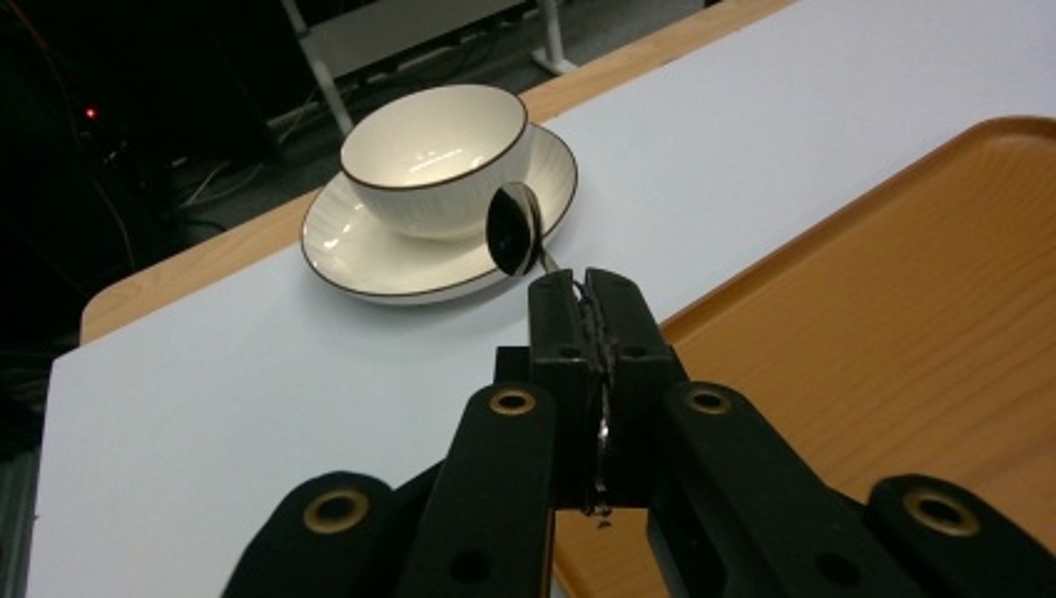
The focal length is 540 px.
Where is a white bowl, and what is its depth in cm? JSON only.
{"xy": [437, 148], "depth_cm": 36.6}
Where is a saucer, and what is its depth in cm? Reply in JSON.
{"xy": [394, 267], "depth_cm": 34.0}
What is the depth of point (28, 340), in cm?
121.3
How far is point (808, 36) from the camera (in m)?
0.461
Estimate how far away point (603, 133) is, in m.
0.415
